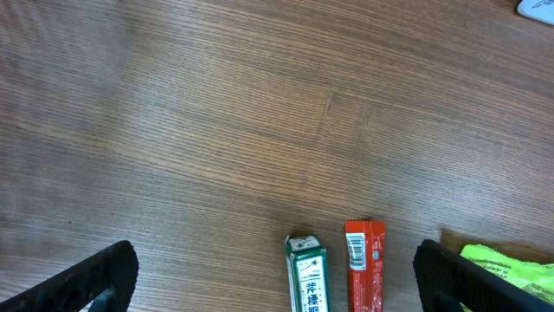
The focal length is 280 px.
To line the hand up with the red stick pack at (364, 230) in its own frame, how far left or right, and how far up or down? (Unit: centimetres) 7.7 to the right, then 9.5 down
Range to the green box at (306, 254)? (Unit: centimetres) 22.2
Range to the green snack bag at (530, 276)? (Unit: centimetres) 26.1
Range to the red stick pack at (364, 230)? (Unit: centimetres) 24.7
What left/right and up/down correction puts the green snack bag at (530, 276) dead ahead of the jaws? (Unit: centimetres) 23.7 to the right, then 14.3 down
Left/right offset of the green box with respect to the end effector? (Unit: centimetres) 2.4 to the right
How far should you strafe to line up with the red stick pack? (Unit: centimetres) 7.7 to the right
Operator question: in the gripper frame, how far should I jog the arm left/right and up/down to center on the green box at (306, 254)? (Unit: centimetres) 2.4 to the right, then 9.5 down
